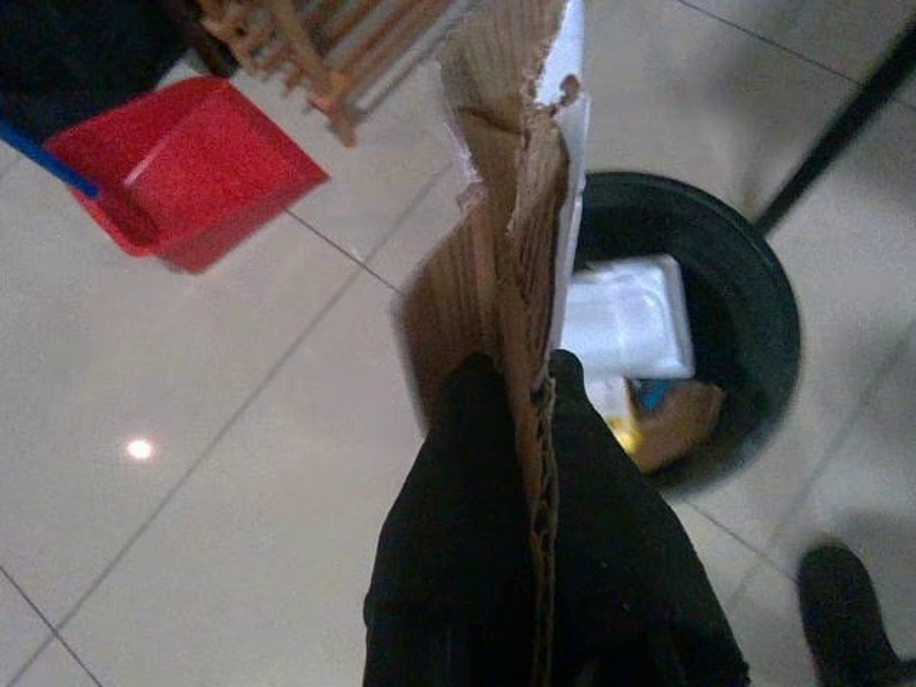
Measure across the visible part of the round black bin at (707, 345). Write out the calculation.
Real span ~ 23.3 cm
Edge pixels: (646, 175), (748, 458)
Span in the image = sqrt((748 - 646)**2 + (458 - 175)**2) = 301 px
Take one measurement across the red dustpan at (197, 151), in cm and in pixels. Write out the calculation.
Real span ~ 26.0 cm
Edge pixels: (100, 224), (255, 109)
Span in the image = sqrt((255 - 100)**2 + (224 - 109)**2) = 193 px
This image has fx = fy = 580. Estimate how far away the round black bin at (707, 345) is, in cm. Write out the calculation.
Depth = focal length * real span / span in the image = 580 * 23.3 / 301 = 44.9 cm
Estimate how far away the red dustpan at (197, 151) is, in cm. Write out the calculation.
Depth = focal length * real span / span in the image = 580 * 26.0 / 193 = 78.1 cm
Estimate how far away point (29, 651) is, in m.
0.676
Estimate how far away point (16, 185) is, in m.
0.832
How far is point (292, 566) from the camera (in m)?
0.661
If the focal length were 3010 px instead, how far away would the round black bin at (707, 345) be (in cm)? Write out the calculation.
Depth = focal length * real span / span in the image = 3010 * 23.3 / 301 = 233.0 cm
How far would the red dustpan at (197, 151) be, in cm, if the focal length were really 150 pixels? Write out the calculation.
Depth = focal length * real span / span in the image = 150 * 26.0 / 193 = 20.2 cm
